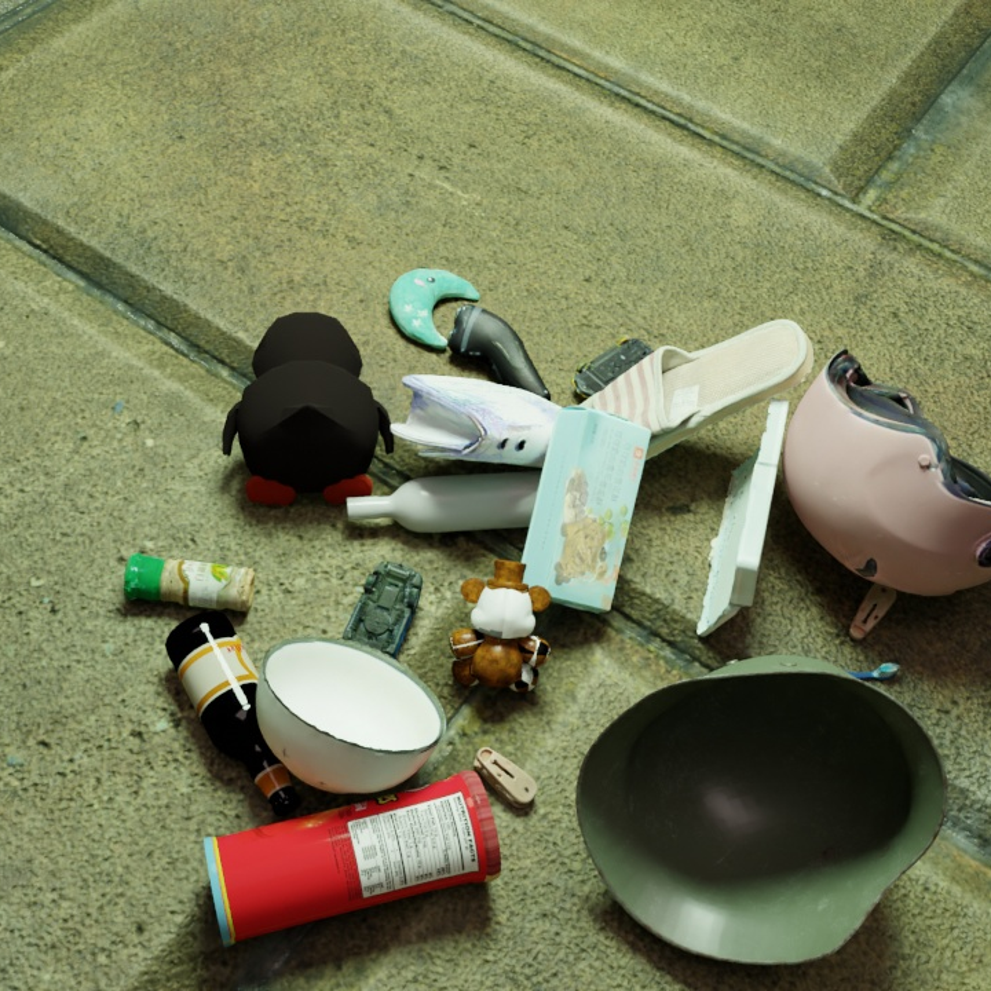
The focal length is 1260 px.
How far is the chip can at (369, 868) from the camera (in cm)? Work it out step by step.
Opposite edges: (210, 892), (495, 821)
Physical size across the line of sight ≈ 22.4 cm
Apparent size = sqrt((495 - 210)^2 + (892 - 821)^2) = 294 px
Distance from the camera = focal length * physical size / apparent size = 1260 * 22.4 / 294 = 96.0 cm
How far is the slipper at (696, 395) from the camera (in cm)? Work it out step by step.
Opposite edges: (614, 415), (799, 325)
Physical size across the line of sight ≈ 19.5 cm
Apparent size = sqrt((799 - 614)^2 + (415 - 325)^2) = 206 px
Distance from the camera = focal length * physical size / apparent size = 1260 * 19.5 / 206 = 119.3 cm
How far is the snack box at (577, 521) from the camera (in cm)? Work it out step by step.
Opposite edges: (605, 412), (562, 604)
Physical size across the line of sight ≈ 17.6 cm
Apparent size = sqrt((605 - 562)^2 + (604 - 412)^2) = 197 px
Distance from the camera = focal length * physical size / apparent size = 1260 * 17.6 / 197 = 112.6 cm
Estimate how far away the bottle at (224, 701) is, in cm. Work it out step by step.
Opposite edges: (189, 617), (288, 815)
Physical size across the line of sight ≈ 18.3 cm
Apparent size = sqrt((288 - 189)^2 + (815 - 617)^2) = 221 px
Distance from the camera = focal length * physical size / apparent size = 1260 * 18.3 / 221 = 104.3 cm
